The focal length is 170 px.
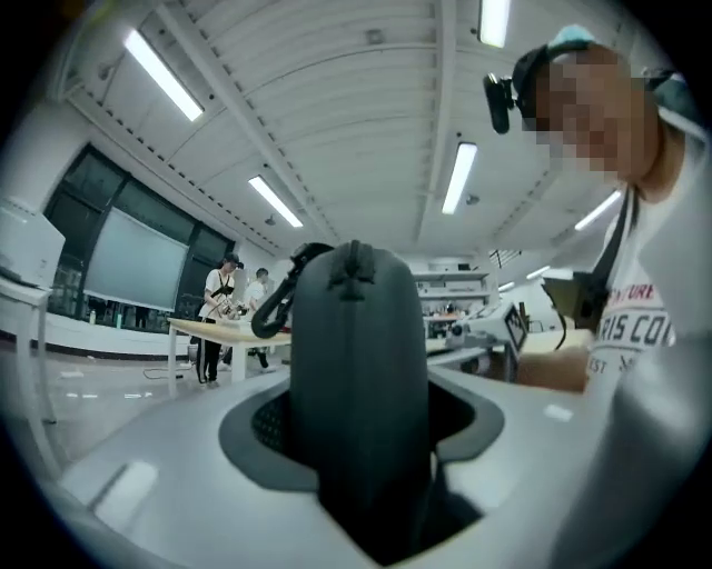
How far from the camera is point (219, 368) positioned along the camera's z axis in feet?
6.087

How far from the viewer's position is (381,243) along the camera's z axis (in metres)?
4.045
